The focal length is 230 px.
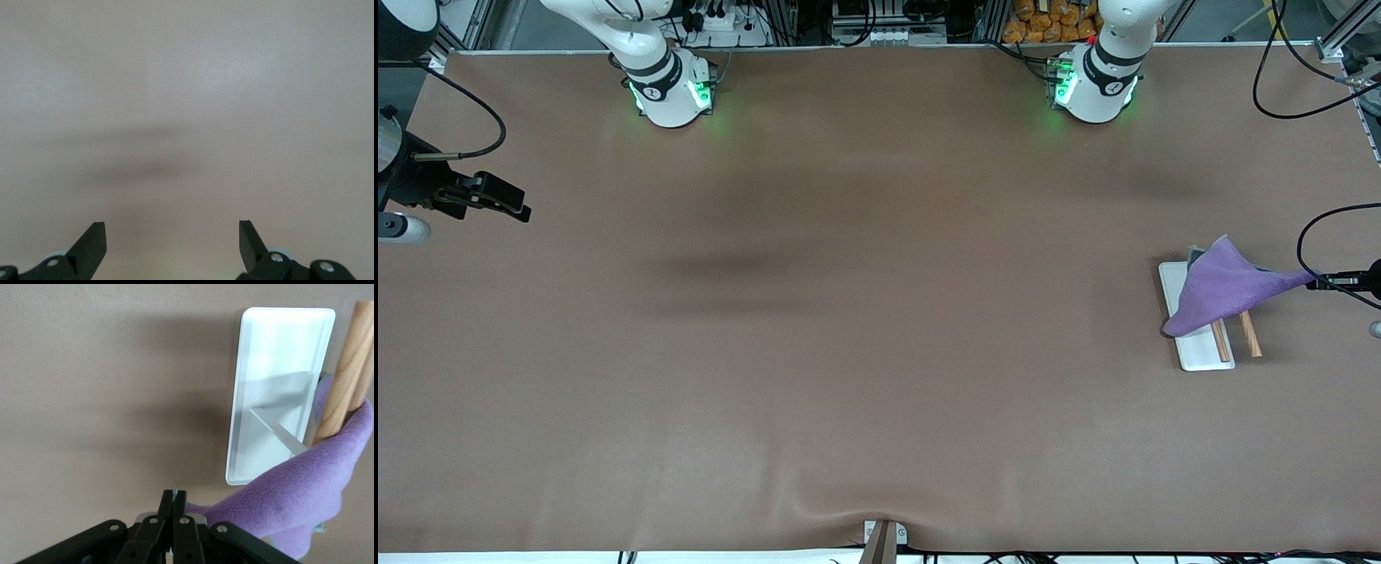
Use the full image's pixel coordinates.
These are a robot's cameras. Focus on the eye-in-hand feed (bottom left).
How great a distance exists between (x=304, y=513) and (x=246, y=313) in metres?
0.205

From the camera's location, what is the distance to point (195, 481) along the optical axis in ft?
1.132

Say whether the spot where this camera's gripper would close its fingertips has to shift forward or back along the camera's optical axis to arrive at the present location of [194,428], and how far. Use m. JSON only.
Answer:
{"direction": "forward", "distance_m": 0.142}

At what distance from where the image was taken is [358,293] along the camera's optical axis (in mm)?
254

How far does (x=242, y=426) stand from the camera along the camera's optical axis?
310 millimetres

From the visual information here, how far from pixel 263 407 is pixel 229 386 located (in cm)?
5.6

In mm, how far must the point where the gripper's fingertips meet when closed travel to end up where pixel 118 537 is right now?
63

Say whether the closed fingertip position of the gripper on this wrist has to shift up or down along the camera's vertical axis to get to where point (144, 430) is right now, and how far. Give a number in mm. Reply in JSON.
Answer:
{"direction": "up", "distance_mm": 57}

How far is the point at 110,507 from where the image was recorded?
1.146 feet

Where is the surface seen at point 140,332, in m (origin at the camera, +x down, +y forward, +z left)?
(-0.104, 0.249, 0.053)

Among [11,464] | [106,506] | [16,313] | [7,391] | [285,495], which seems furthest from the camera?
[106,506]

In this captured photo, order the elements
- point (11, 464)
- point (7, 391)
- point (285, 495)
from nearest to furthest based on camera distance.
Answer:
point (285, 495) < point (7, 391) < point (11, 464)

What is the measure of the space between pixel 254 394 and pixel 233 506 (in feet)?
0.591

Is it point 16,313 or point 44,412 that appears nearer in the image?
point 16,313

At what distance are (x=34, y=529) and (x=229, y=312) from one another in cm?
42.0

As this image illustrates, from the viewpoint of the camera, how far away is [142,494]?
0.345 meters

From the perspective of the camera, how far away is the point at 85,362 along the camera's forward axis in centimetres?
25.6

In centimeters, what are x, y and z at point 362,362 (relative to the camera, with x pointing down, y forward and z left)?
(-4.2, 15.0, -11.6)

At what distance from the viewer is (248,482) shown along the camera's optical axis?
0.351m

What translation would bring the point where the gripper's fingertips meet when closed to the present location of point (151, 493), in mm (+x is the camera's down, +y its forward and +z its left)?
(40, 181, 47)

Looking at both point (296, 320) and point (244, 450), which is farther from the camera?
point (244, 450)

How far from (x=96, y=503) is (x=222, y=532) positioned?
0.957ft

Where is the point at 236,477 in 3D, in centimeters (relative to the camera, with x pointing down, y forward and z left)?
(7.7, 34.2, -7.1)

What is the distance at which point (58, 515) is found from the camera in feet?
1.133

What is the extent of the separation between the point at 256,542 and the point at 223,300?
236mm

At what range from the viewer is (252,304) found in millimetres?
248

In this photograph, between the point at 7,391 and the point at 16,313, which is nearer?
the point at 16,313
